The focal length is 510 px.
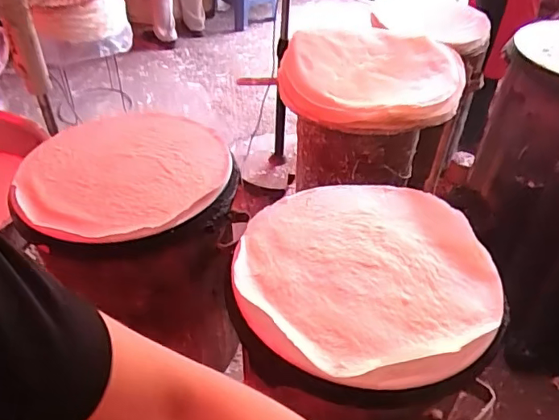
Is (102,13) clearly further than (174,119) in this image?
Yes

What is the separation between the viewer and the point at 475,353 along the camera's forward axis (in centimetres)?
62.2

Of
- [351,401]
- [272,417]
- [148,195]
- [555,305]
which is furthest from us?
[555,305]

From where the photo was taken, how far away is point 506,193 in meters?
1.466

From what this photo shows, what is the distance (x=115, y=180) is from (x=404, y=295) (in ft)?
1.714

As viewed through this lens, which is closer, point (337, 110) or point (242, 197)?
point (337, 110)

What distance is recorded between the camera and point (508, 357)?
147.6 cm

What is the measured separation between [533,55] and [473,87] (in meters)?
0.296

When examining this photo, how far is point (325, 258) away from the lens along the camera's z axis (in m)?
0.741

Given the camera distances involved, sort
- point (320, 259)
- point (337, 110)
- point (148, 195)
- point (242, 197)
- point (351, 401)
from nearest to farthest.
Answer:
point (351, 401) < point (320, 259) < point (148, 195) < point (337, 110) < point (242, 197)

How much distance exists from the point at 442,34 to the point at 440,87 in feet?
2.350

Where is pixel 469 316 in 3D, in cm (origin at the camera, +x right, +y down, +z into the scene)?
(25.4, 14.2, 67.6)

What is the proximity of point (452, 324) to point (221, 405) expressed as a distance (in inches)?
17.20

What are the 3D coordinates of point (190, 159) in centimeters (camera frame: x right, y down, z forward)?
(-16.6, -9.4, 94.3)

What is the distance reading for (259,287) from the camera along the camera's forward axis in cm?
69.9

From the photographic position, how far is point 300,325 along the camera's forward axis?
656mm

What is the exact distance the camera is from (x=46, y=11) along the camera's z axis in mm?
2237

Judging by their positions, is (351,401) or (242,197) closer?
(351,401)

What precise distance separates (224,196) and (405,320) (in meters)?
0.373

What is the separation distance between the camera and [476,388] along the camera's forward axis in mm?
707

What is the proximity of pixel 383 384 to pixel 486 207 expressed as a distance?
1.087 meters

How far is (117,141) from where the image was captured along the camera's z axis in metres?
0.983

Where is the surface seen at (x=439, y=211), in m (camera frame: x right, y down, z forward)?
(0.252, 0.003, 0.802)
